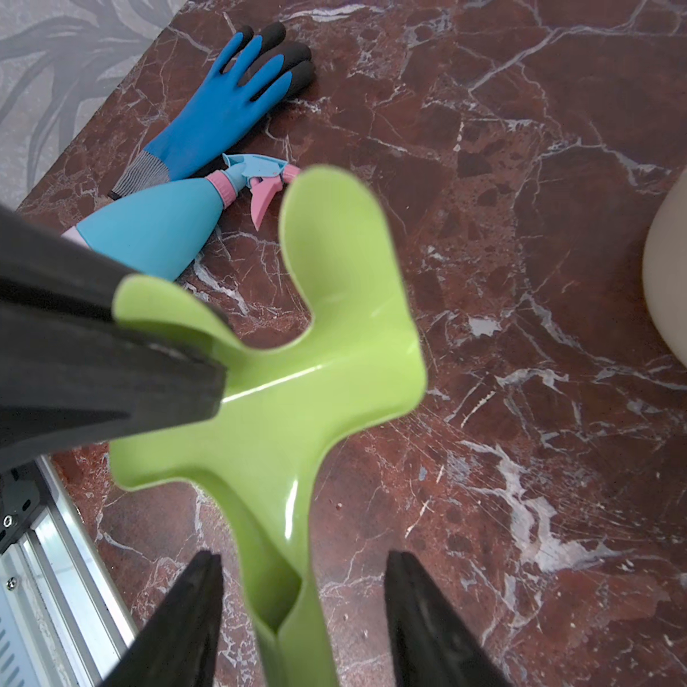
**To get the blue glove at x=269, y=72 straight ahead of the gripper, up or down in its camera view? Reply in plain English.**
For the jaws to point directly at the blue glove, the camera frame direction is up.

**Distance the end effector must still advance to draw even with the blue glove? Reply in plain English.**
The forward offset of the blue glove from the gripper's fingertips along the approach axis is 39.6cm.

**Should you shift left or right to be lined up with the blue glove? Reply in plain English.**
To reach the blue glove, the hand has to go left.

